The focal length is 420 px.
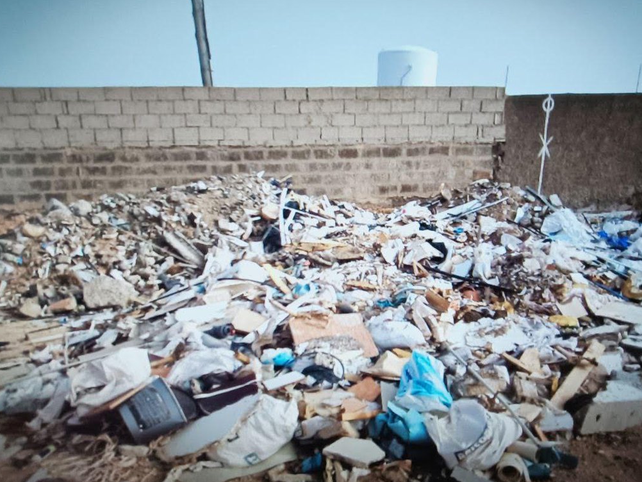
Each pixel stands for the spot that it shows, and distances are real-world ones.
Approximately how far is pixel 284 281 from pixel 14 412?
238 centimetres

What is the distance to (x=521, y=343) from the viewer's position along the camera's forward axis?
131 inches

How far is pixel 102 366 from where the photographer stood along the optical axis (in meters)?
2.56

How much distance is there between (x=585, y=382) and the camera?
2.82 metres

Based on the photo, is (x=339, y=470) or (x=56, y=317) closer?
(x=339, y=470)

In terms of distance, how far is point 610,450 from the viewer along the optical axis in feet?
7.82

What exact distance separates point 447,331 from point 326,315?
1037 mm

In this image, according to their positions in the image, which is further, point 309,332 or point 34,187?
point 34,187

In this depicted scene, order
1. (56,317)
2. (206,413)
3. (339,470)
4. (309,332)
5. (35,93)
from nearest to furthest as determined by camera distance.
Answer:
(339,470) → (206,413) → (309,332) → (56,317) → (35,93)

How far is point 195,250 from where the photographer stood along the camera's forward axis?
5013 millimetres

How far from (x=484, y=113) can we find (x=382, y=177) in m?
1.82

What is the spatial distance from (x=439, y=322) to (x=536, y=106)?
14.9ft

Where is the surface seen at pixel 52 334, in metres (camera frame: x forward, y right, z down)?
(3.70, -2.38, 0.83)

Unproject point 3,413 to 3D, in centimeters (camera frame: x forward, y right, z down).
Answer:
(270, -206, 112)

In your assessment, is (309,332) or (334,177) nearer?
(309,332)

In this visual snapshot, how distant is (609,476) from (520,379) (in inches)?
30.1

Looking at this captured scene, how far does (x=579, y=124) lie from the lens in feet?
21.4

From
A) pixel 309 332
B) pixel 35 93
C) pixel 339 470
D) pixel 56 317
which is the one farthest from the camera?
pixel 35 93

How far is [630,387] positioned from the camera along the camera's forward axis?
8.78ft

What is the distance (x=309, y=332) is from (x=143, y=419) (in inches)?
54.1

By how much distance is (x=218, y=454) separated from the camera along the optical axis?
7.45ft

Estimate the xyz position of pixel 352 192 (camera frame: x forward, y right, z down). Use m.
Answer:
(6.48, 0.48, -0.75)

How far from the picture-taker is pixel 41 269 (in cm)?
458
